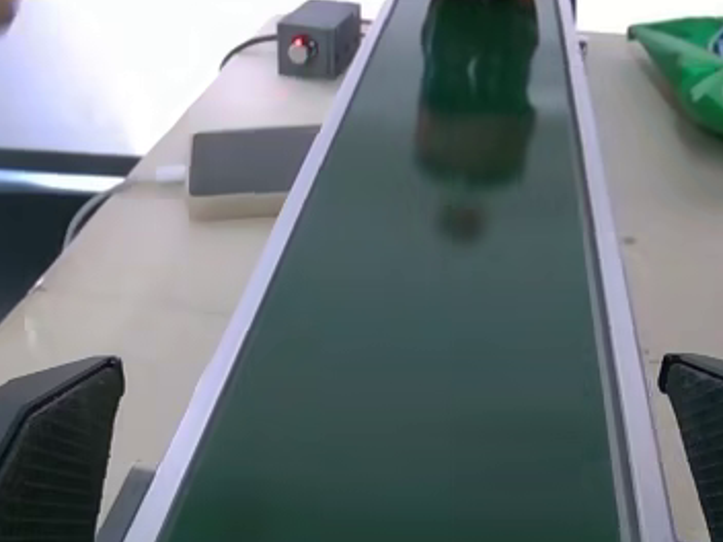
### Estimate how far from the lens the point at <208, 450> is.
about 15.9 cm

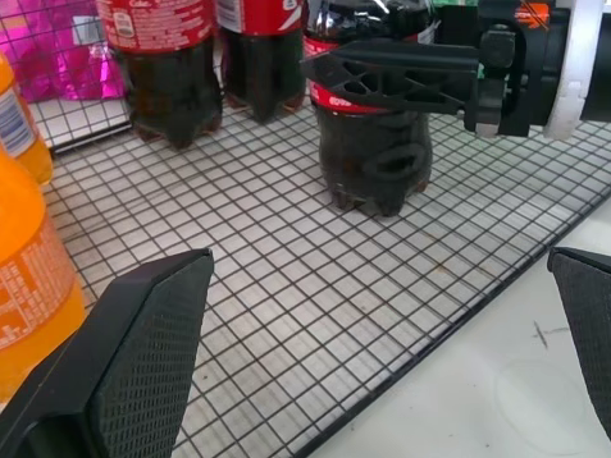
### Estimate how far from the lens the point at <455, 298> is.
about 23.3 cm

